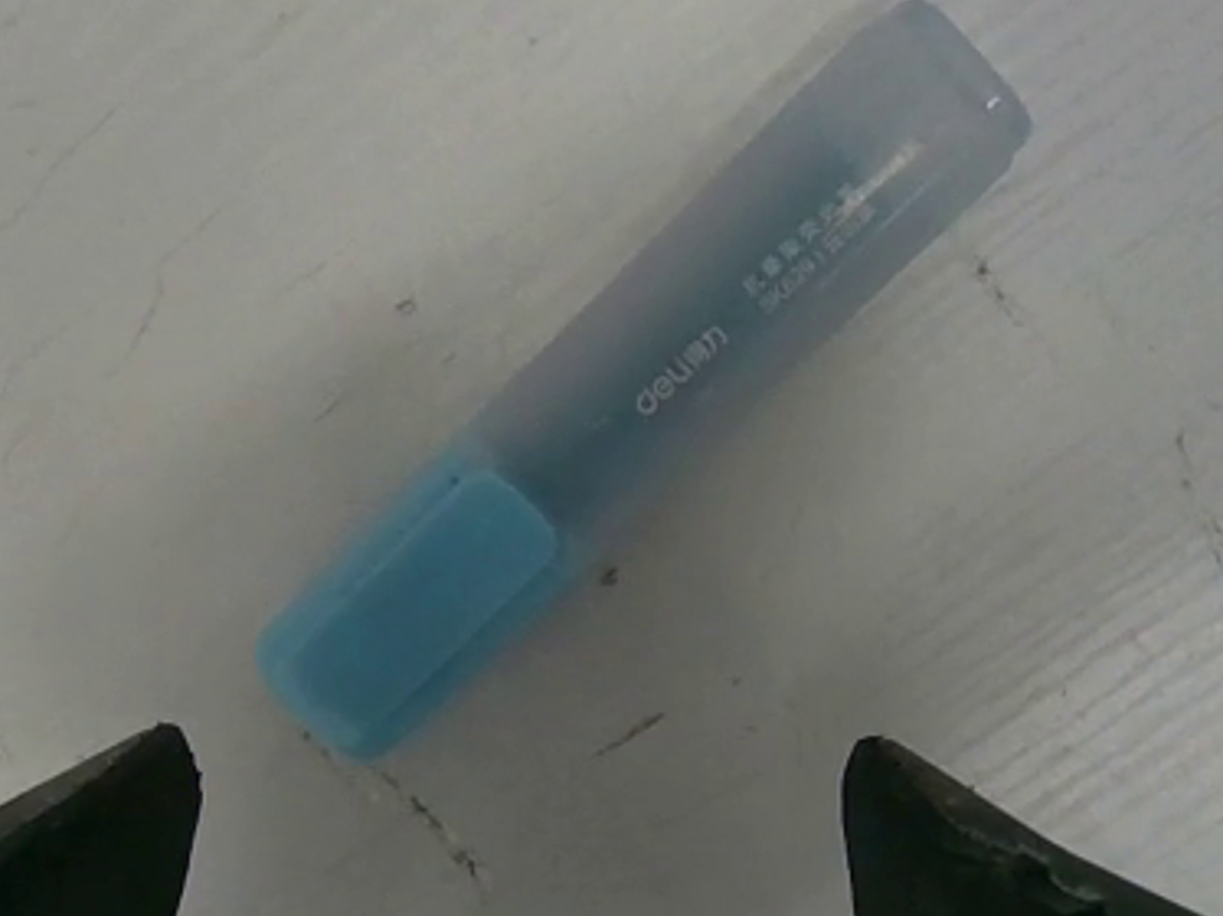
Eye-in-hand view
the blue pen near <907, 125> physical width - 2.3cm
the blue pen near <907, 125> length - 11.8cm
